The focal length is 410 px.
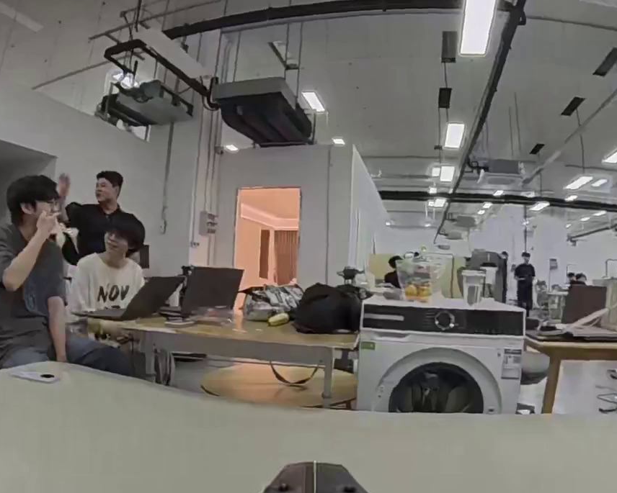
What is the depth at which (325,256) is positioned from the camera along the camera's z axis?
6.566 meters

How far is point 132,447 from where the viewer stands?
701mm

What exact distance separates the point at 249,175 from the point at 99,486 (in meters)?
6.535

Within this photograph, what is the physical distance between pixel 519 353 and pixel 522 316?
0.129m

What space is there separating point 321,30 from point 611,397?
21.630 ft

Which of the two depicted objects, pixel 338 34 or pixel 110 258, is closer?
pixel 110 258

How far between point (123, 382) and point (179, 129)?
6050mm

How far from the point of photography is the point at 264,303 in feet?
5.342

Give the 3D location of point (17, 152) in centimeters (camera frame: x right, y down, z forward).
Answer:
(-357.8, -124.7, 419.7)

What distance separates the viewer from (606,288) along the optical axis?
1.348 metres

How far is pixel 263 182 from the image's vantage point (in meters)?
6.784

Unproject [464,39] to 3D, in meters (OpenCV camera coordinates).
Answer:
(1.597, -2.192, 3.755)

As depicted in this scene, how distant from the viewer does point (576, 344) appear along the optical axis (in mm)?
1200

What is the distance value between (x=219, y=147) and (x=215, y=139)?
0.165 meters

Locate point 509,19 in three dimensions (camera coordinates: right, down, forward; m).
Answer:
(2.039, -2.405, 3.526)

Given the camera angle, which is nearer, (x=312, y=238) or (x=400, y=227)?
(x=312, y=238)

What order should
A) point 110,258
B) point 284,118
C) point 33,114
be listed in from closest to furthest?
point 110,258 < point 33,114 < point 284,118

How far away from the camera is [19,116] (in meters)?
4.016

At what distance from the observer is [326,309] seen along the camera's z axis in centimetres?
140.4

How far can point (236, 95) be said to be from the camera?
211.66 inches

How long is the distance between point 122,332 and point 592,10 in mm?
7078

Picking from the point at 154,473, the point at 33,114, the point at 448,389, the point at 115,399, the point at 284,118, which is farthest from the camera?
the point at 284,118

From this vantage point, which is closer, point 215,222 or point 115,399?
point 115,399
